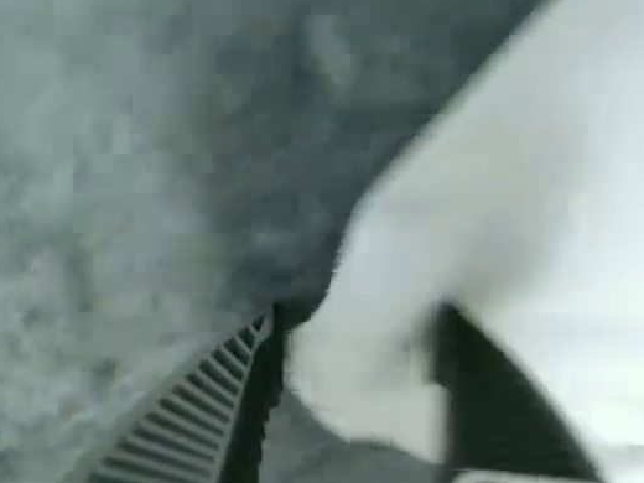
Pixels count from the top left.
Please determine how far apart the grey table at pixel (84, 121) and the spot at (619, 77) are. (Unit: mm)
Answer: ~95 mm
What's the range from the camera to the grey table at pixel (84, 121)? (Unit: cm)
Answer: The camera is 10.0 cm from the grey table at pixel (84, 121).
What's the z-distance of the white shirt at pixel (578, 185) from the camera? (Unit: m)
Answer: 0.107 m, roughly.
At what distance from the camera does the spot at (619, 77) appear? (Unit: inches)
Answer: Depth: 3.8 in.
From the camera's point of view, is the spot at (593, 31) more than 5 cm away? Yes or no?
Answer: yes
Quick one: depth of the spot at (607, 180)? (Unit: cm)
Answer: About 10.6 cm.
